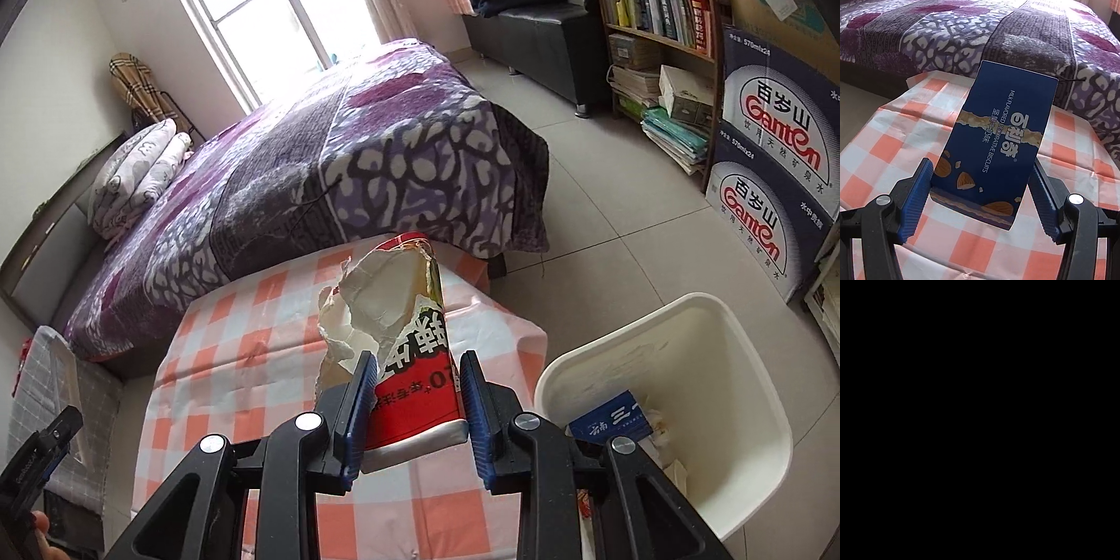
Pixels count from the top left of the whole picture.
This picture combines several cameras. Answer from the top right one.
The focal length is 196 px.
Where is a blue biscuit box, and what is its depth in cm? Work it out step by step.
Position in the image: (999, 145)
Opposite edges: (953, 126), (1036, 156)
Span in pixels = √((1036 − 953)² + (156 − 126)²) = 88 px
Real span ≈ 5.1 cm
Depth = focal length × real span ÷ span in pixels = 196 × 5.1 ÷ 88 = 11.4 cm
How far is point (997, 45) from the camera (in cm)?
52.5
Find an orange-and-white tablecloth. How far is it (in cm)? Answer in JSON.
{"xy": [882, 157], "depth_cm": 33.9}
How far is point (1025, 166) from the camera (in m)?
0.103
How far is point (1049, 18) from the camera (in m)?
0.755
